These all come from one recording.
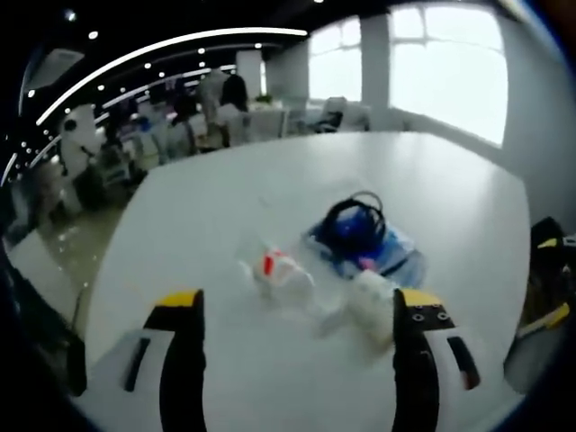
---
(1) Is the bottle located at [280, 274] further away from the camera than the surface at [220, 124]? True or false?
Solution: false
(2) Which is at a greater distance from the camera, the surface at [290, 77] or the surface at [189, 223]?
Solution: the surface at [290, 77]
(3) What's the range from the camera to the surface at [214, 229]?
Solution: around 37.0 cm
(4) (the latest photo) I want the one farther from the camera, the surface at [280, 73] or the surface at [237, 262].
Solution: the surface at [280, 73]
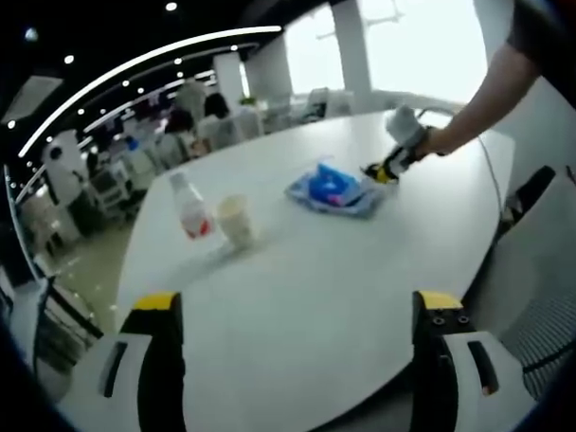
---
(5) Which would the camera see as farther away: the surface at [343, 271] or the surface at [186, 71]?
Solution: the surface at [186, 71]
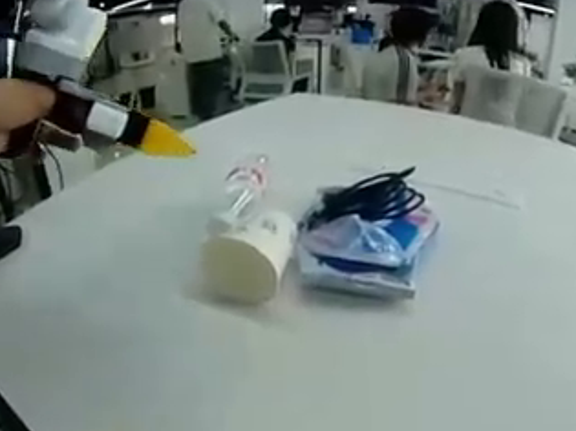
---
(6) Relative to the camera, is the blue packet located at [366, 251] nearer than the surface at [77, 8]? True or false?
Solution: false
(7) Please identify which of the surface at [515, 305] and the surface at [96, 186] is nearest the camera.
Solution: the surface at [515, 305]
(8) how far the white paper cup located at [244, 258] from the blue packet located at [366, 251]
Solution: around 11.5 cm
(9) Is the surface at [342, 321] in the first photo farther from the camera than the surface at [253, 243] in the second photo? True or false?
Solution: false
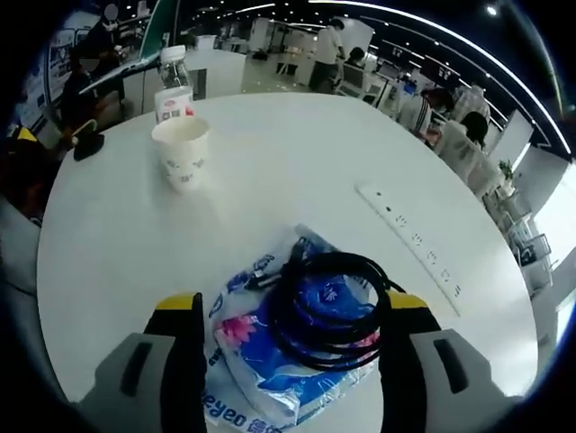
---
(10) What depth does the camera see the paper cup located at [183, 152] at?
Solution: around 16.5 cm
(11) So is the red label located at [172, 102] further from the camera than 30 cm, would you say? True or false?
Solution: false
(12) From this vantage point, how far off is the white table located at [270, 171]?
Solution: around 28.1 cm
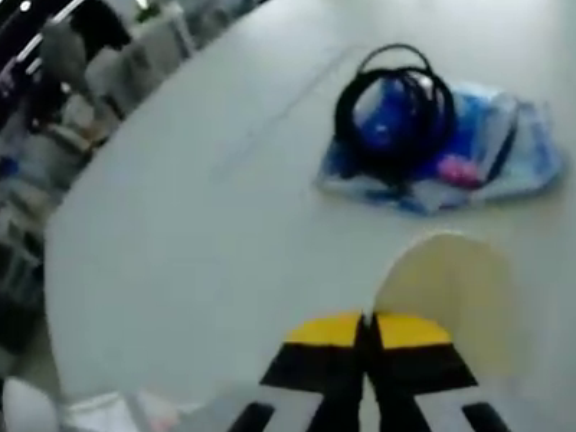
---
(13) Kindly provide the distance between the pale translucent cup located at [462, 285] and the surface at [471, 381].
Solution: around 5.1 cm
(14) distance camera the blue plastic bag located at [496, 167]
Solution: around 18.9 cm
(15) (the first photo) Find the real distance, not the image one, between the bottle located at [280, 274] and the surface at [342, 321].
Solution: around 10.1 cm
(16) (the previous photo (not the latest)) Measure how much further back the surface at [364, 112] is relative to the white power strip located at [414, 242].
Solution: around 38.4 cm
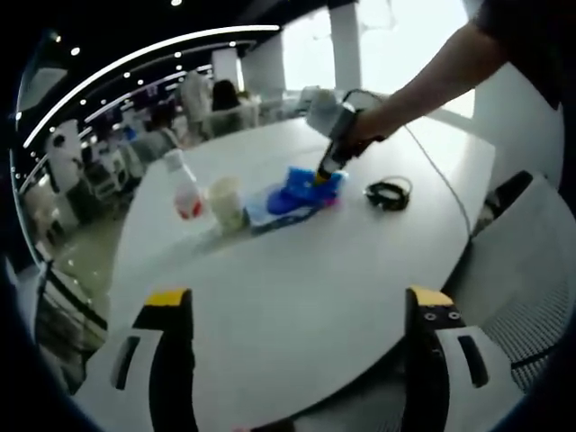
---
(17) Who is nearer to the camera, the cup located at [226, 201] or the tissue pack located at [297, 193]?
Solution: the cup
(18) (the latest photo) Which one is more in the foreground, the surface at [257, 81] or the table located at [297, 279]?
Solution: the table located at [297, 279]
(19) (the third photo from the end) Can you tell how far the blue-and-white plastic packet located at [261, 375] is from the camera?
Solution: around 9.2 cm
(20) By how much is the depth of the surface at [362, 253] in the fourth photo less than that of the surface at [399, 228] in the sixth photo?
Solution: 9.4 cm
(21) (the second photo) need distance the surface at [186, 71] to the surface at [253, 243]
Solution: around 627.2 cm
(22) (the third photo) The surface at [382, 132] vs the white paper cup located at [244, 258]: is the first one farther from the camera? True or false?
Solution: true
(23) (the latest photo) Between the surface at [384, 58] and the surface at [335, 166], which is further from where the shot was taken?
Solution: the surface at [384, 58]
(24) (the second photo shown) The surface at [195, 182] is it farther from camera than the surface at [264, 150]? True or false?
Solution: false
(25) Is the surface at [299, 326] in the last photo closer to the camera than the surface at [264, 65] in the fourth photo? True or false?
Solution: true
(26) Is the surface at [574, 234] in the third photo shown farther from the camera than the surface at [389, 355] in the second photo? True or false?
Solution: true
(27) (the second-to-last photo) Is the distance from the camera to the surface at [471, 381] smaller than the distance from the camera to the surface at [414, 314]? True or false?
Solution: true
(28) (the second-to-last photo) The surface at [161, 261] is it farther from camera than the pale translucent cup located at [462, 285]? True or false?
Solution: true
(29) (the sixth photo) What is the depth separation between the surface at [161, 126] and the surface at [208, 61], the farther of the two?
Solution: around 258.1 cm
